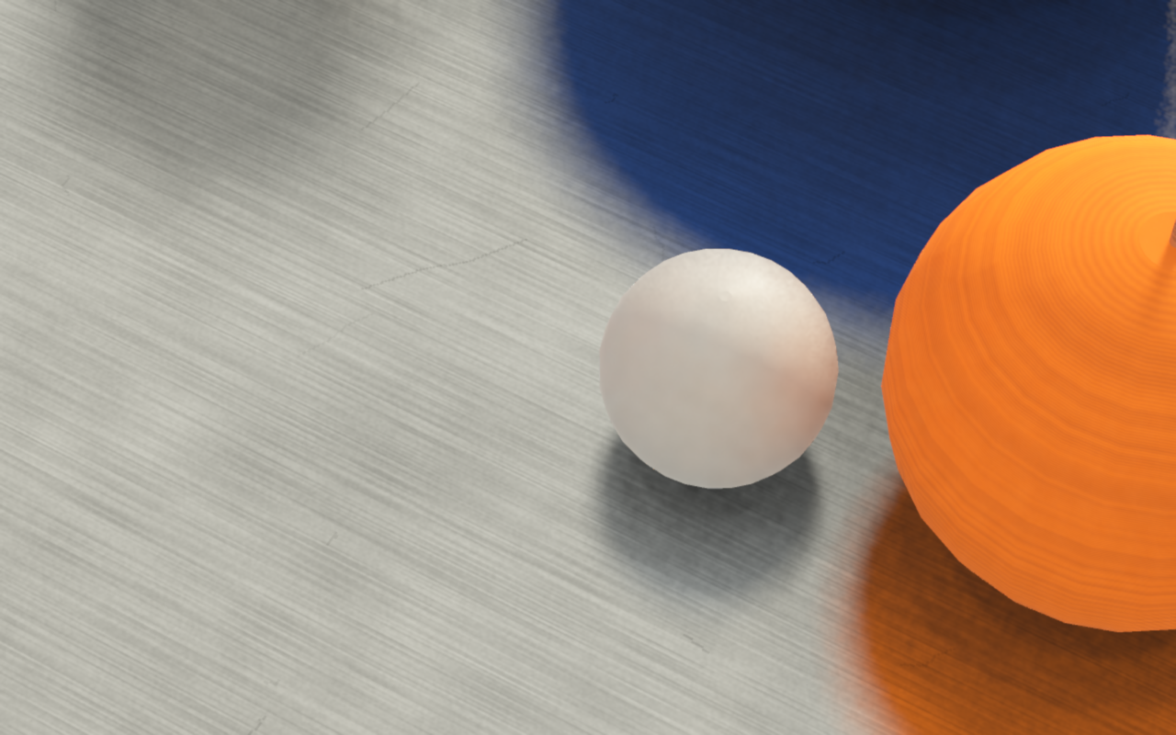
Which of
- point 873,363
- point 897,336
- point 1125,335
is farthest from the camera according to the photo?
point 873,363

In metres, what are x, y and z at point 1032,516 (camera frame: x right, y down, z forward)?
(0.066, 0.022, 0.412)

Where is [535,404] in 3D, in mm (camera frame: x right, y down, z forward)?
(-9, 6, 479)

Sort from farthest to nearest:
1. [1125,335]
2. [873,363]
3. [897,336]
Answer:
1. [873,363]
2. [897,336]
3. [1125,335]

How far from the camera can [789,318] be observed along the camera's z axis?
445mm

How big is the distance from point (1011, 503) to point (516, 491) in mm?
93

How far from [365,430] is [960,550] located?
10.7 centimetres

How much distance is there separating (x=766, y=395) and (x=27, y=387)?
13.1 cm

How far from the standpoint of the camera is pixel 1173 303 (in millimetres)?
404

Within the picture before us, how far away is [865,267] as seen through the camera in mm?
498

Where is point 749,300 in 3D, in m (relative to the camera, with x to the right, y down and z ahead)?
(0.026, -0.011, 0.444)

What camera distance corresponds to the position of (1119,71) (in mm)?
527

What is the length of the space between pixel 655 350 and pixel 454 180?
3.16 inches

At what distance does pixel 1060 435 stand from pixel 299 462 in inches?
5.35

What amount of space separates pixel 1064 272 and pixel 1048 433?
24 millimetres

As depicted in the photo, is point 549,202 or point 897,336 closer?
point 897,336

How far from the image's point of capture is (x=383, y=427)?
476mm

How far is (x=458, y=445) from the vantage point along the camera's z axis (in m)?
0.47

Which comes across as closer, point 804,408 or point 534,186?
point 804,408

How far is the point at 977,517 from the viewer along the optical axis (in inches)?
16.53

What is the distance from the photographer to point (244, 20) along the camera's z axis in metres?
0.53

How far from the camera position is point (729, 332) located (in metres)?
0.44

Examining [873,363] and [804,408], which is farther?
[873,363]
